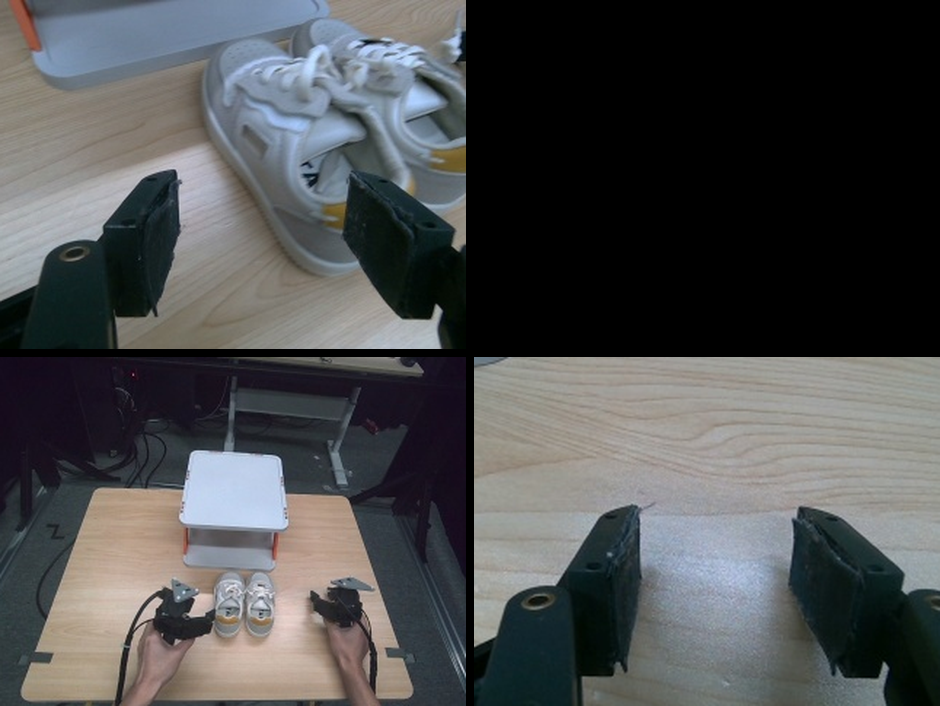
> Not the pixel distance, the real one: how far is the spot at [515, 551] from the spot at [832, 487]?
Best guess: 10.3 centimeters.
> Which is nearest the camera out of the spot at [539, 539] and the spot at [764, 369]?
Pretty sure it's the spot at [539, 539].
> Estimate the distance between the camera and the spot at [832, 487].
Somewhere near 12.8 centimeters.
